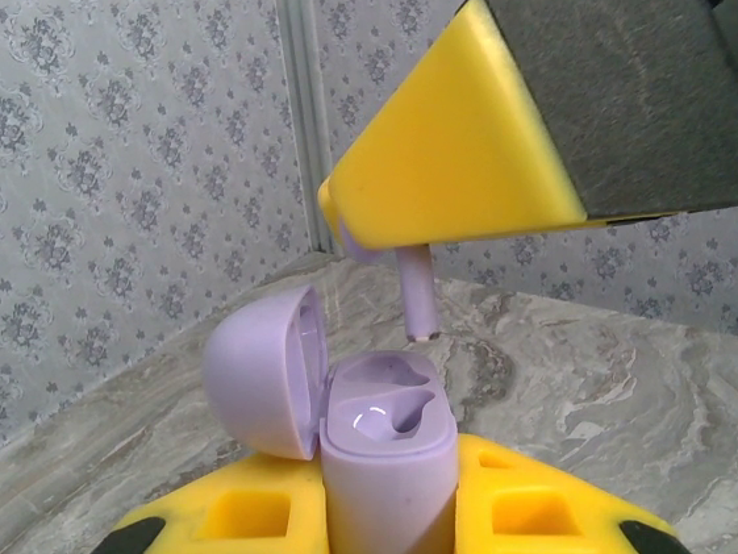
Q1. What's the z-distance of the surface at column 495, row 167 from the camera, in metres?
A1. 0.074 metres

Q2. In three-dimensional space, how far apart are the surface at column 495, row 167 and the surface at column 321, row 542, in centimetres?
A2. 5.4 centimetres

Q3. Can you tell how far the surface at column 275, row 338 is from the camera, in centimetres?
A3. 7.0 centimetres

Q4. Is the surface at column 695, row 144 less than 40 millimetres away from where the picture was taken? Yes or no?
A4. no

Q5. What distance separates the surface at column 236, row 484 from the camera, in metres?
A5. 0.070 metres

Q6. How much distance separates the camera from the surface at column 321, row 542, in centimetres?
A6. 6.0 centimetres

